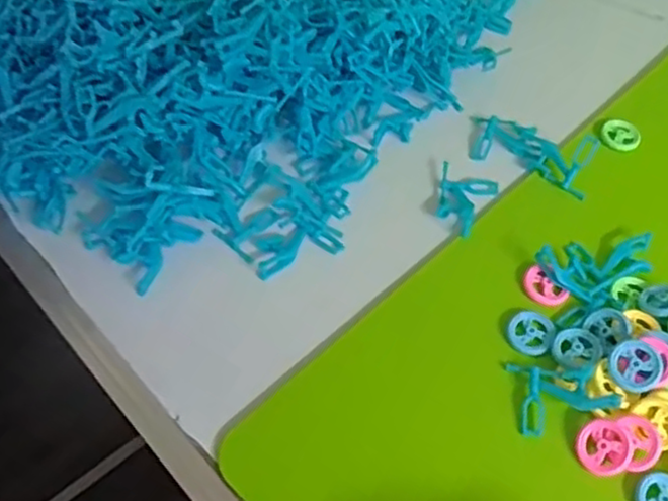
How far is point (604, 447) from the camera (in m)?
0.388
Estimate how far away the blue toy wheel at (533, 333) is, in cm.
43.3
